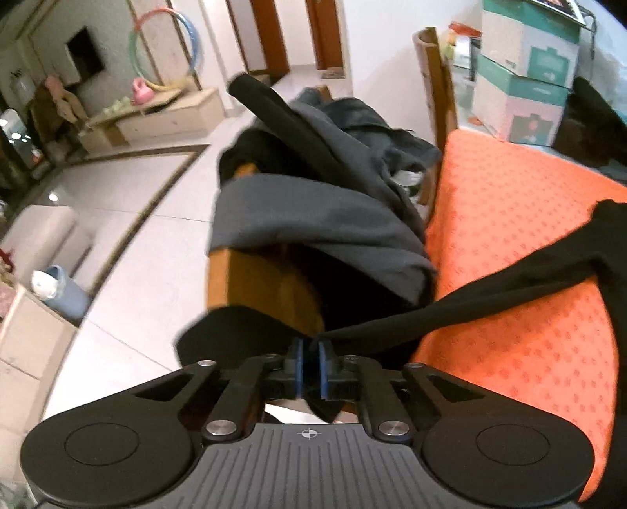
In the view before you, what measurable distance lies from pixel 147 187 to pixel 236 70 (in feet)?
4.336

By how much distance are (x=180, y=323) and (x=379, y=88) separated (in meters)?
1.365

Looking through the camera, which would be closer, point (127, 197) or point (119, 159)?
point (127, 197)

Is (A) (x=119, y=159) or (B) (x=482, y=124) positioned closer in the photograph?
(B) (x=482, y=124)

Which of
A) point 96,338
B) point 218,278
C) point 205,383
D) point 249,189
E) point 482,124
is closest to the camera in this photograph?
point 205,383

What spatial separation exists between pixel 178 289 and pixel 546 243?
1.406 m

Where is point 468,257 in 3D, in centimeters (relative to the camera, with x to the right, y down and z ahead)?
(19.0, -1.5, 31.4)

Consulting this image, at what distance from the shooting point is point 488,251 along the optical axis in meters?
0.314

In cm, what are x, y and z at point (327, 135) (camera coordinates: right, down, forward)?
(1.9, -14.4, 29.0)

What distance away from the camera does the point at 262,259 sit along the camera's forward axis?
0.884 ft

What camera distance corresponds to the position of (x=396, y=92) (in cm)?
106.1

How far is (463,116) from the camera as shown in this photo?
501mm

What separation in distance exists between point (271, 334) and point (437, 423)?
0.477ft

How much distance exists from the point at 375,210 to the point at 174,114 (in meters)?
2.525

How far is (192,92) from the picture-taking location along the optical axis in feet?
7.084

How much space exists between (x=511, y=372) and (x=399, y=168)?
26.6cm

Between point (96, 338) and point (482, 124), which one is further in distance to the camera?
point (96, 338)

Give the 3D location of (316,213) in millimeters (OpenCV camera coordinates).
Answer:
(6, -51, 260)

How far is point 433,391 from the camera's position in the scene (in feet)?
0.239

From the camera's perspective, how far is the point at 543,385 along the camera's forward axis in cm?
21.4

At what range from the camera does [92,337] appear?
4.054ft

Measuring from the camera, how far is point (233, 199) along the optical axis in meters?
0.247

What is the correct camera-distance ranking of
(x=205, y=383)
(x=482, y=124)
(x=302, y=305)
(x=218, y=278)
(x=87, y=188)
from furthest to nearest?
(x=87, y=188) > (x=482, y=124) > (x=302, y=305) > (x=218, y=278) > (x=205, y=383)
